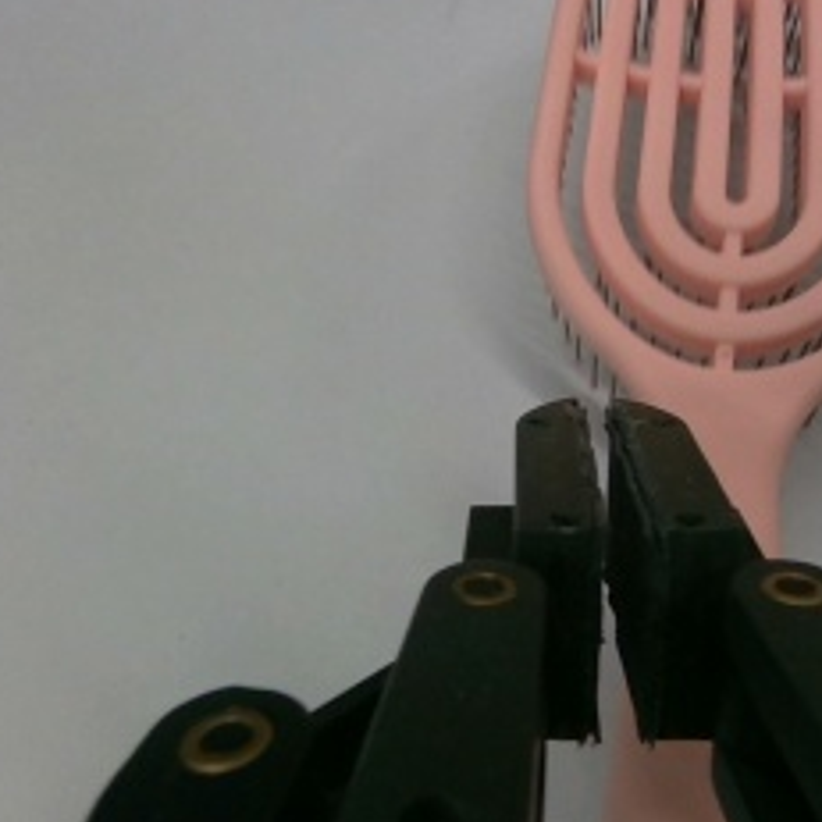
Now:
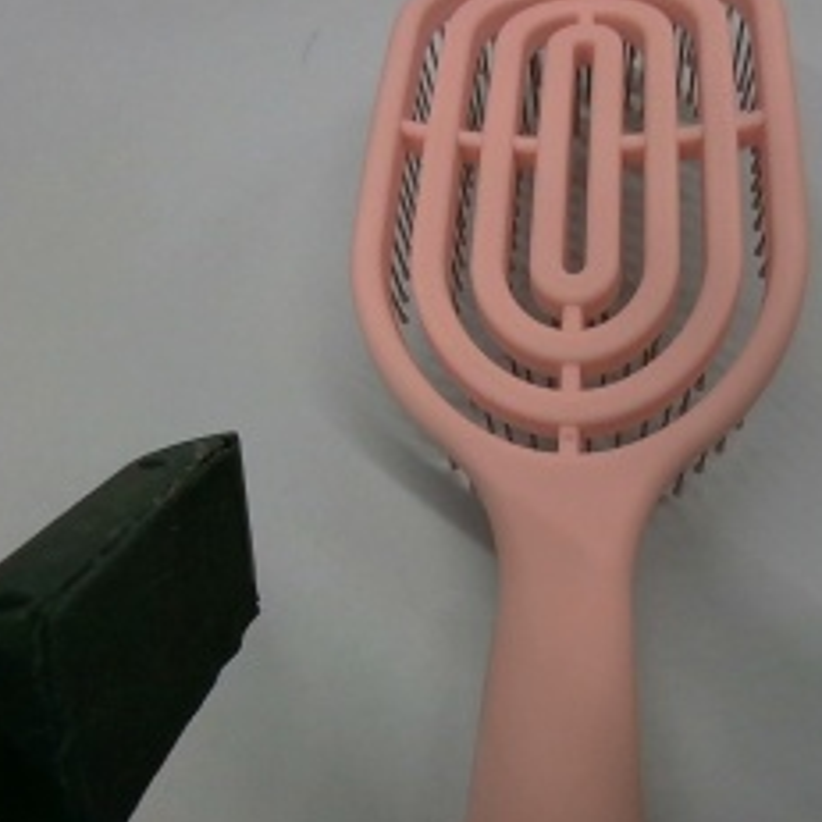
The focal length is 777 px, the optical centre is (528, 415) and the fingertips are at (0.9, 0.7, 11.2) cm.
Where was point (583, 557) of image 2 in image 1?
[737, 467]
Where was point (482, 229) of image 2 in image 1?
[648, 156]
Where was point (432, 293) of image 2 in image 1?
[601, 212]
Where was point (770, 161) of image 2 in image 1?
out of view
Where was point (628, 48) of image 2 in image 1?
out of view
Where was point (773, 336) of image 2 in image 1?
out of view
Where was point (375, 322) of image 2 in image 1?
[547, 234]
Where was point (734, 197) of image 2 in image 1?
out of view
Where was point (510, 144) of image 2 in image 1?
[676, 79]
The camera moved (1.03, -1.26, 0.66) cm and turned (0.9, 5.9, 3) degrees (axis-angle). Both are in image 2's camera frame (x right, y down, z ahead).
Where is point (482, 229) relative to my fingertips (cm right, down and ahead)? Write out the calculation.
In image 1: (648, 156)
Lens distortion: small
With the camera's turn undone = (648, 156) rotated by (-0.9, -5.9, -3) degrees = (554, 168)
Parallax in x = 554 - 482 = 72 px
Pixels from centre = 554 - 528 = 26 px
Depth = (focal length * move right - pixels from centre * move ahead) / parallax = (777 * 1.03 - 26 * 0.66) / 72 = (800.31 - 17.16) / 72 = 783.15 / 72 = 10.9 cm
Right of the camera = (x - centre x) * depth / focal length = (482 - 528) * 10.9 / 777 = -0.6 cm
Down from the camera = (y - centre y) * depth / focal length = (229 - 415) * 10.9 / 777 = -2.6 cm
Offset = (right, down, depth) - fingertips = (-0.6, -2.6, 10.9) - (0.9, 0.7, 11.2) = (-1.5, -3.3, -0.3) cm
If I closed now, would that point be between the fingertips? no
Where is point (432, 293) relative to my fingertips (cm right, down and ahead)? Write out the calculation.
In image 1: (601, 212)
Lens distortion: small
With the camera's turn undone = (601, 212) rotated by (-0.9, -5.9, -3) degrees = (510, 224)
Parallax in x = 510 - 432 = 78 px
Pixels from centre = 510 - 528 = -18 px
Depth = (focal length * move right - pixels from centre * move ahead) / parallax = (777 * 1.03 - (-18) * 0.66) / 78 = (800.31 - (-11.88)) / 78 = 812.19 / 78 = 10.4 cm
Right of the camera = (x - centre x) * depth / focal length = (432 - 528) * 10.4 / 777 = -1.3 cm
Down from the camera = (y - centre y) * depth / focal length = (293 - 415) * 10.4 / 777 = -1.6 cm
Offset = (right, down, depth) - fingertips = (-1.3, -1.6, 10.4) - (0.9, 0.7, 11.2) = (-2.2, -2.3, -0.8) cm
If I closed now, would that point be between the fingertips? no
